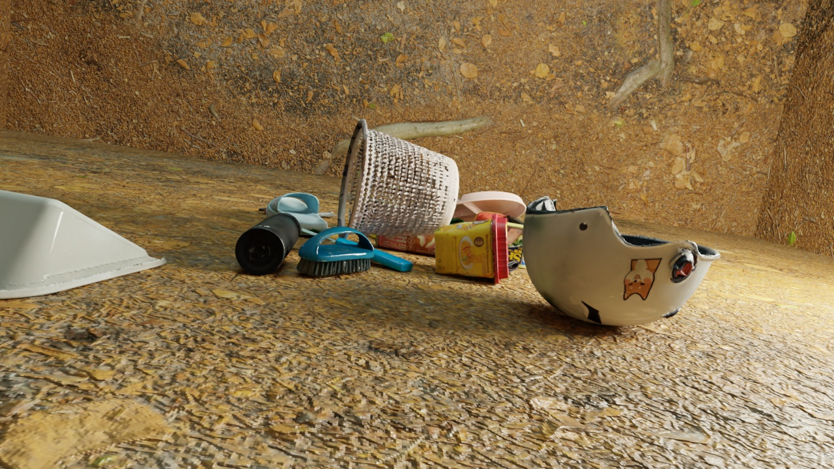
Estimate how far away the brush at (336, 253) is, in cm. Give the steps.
Edge pixels: (299, 255), (373, 247)
Physical size across the line of sight ≈ 11.4 cm
Size in the image = sqrt((373 - 299)^2 + (255 - 247)^2) = 74 px
Focal length ≈ 600 px
Distance = focal length * physical size / size in the image = 600 * 11.4 / 74 = 92.4 cm
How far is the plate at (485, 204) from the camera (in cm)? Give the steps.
Edge pixels: (455, 209), (526, 206)
Physical size across the line of sight ≈ 16.2 cm
Size in the image = sqrt((526 - 455)^2 + (209 - 206)^2) = 71 px
Distance = focal length * physical size / size in the image = 600 * 16.2 / 71 = 136.9 cm
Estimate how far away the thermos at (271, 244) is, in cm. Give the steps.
Edge pixels: (236, 243), (295, 243)
Physical size across the line of sight ≈ 9.4 cm
Size in the image = 295 - 236 = 59 px
Distance = focal length * physical size / size in the image = 600 * 9.4 / 59 = 95.6 cm
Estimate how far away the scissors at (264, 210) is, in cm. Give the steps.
Edge pixels: (257, 210), (335, 214)
Physical size across the line of sight ≈ 19.2 cm
Size in the image = sqrt((335 - 257)^2 + (214 - 210)^2) = 78 px
Distance = focal length * physical size / size in the image = 600 * 19.2 / 78 = 147.7 cm
